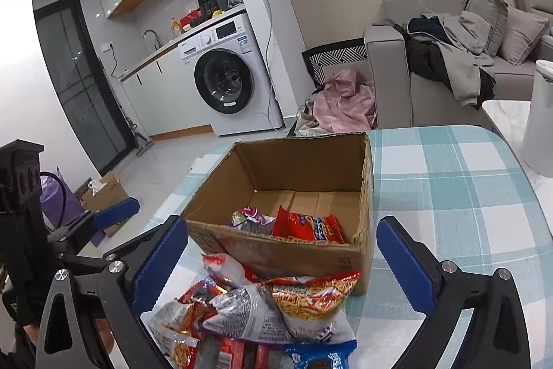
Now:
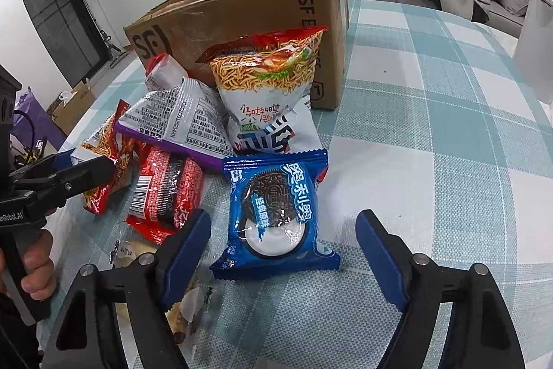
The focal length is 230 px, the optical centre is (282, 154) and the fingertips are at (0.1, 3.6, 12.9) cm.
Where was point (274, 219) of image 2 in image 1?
out of view
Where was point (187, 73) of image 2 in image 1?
[243, 267]
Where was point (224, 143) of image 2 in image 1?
[284, 335]
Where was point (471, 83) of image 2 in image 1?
[479, 235]
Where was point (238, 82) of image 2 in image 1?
[296, 314]
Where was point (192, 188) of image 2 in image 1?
[264, 362]
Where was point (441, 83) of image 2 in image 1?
[453, 245]
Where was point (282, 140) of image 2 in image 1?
[326, 339]
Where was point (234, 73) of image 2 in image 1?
[292, 307]
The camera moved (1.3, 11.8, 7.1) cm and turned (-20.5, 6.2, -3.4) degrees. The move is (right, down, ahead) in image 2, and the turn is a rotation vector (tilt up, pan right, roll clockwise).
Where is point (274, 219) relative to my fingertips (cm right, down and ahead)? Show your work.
Match in image 1: out of view, so can't triangulate
Estimated depth: about 11.9 cm
Right of the camera = (x - centre x) * depth / focal length = (274 - 282) * 11.9 / 230 = -0.4 cm
Down from the camera = (y - centre y) * depth / focal length = (219 - 154) * 11.9 / 230 = 3.4 cm
From the fingertips = (right, down, depth) - fingertips = (-0.4, 3.4, 11.9) - (0.1, 3.6, 12.9) = (-0.5, -0.2, -1.0) cm
Between the fingers? yes
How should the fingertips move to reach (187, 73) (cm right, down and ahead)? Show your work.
Match in image 1: (243, 267)
Lens distortion: too large to triangulate
Estimated depth: about 21.3 cm
Right of the camera: about -9.9 cm
Down from the camera: about -8.4 cm
From the fingertips = (right, down, depth) - fingertips = (-9.9, -8.4, 21.3) - (0.1, 3.6, 12.9) = (-10.0, -12.0, 8.4) cm
Between the fingers? no
